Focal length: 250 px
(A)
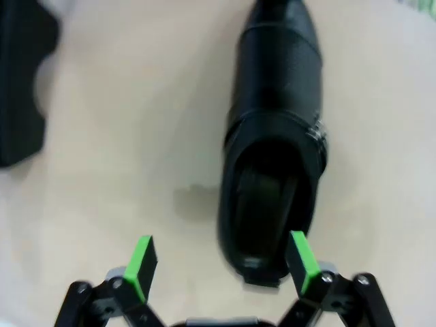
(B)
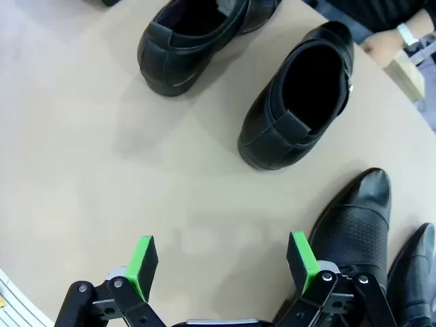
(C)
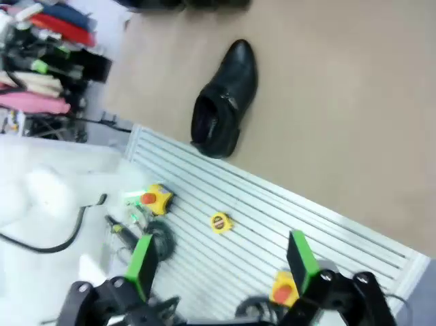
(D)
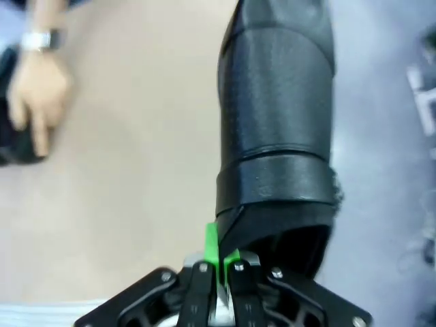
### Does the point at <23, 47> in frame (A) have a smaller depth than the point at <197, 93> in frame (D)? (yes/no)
Yes.

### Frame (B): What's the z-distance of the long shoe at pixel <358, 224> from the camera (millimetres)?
Approximately 239 mm.

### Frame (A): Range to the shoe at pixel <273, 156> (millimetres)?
Approximately 157 mm.

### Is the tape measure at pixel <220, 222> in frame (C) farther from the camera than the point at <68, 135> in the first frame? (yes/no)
Yes.

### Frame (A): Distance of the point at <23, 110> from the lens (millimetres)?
Approximately 208 mm.

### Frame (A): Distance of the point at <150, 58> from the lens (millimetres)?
Approximately 237 mm.

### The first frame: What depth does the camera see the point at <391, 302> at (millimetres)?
Approximately 256 mm.

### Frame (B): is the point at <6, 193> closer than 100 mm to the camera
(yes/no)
No.

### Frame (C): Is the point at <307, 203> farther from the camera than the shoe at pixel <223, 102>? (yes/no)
Yes.

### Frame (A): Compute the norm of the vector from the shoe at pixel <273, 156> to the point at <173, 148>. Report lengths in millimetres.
Approximately 121 mm.

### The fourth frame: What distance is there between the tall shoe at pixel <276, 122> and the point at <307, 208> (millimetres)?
Approximately 43 mm.

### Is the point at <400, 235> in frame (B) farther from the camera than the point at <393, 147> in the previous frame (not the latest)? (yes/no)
No.

